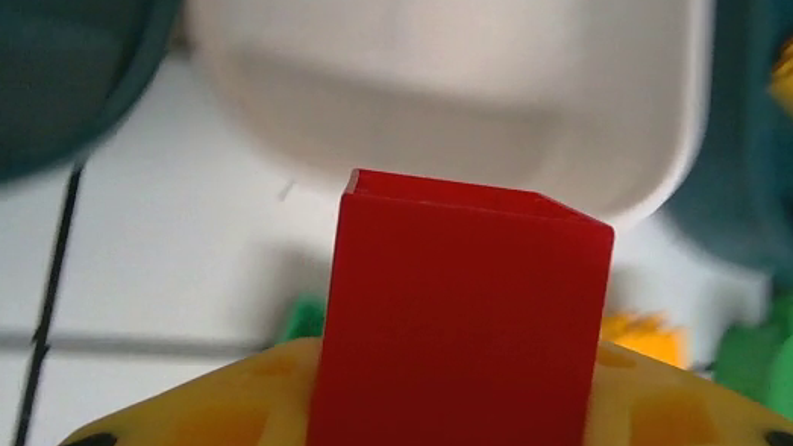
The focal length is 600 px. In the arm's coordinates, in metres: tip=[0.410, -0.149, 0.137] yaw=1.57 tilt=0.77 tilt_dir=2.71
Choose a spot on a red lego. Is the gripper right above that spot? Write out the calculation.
Red lego: at (455, 381)
Where the gripper would land: (297, 327)
Offset right in the image: about -0.011 m (measured in the arm's xy plane; from this camera angle, the point appears right of the landing spot)
Offset up in the image: about 0.004 m
Image right, in the arm's axes = (cos(yaw), sin(yaw)) = (cos(1.57), sin(1.57)) = (0.001, 1.000)
Image up, in the arm's axes = (-sin(yaw), cos(yaw)) = (-1.000, 0.001)
Move = offset right * image right + offset up * image up = -0.011 * (0.001, 1.000) + 0.004 * (-1.000, 0.001) = (-0.004, -0.011) m
Goal = tip + move = (0.410, -0.149) + (-0.004, -0.011) = (0.406, -0.160) m
Length of the move = sqrt((-0.004)^2 + (-0.011)^2) = 0.012 m
Lined up (within 0.02 m)? 0.012 < 0.02, so yes
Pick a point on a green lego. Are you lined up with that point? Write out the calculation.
Green lego: at (778, 363)
Where the gripper would land: (297, 327)
Offset right in the image: about 0.194 m
Offset up in the image: about -0.018 m
Image right, in the arm's axes = (cos(yaw), sin(yaw)) = (cos(1.57), sin(1.57)) = (0.001, 1.000)
Image up, in the arm's axes = (-sin(yaw), cos(yaw)) = (-1.000, 0.001)
Move = offset right * image right + offset up * image up = 0.194 * (0.001, 1.000) + (-0.018) * (-1.000, 0.001) = (0.018, 0.194) m
Goal = tip + move = (0.410, -0.149) + (0.018, 0.194) = (0.428, 0.045) m
Length of the move = sqrt(0.018^2 + 0.194^2) = 0.195 m
Lined up (within 0.02 m)? 0.195 >= 0.02, so no
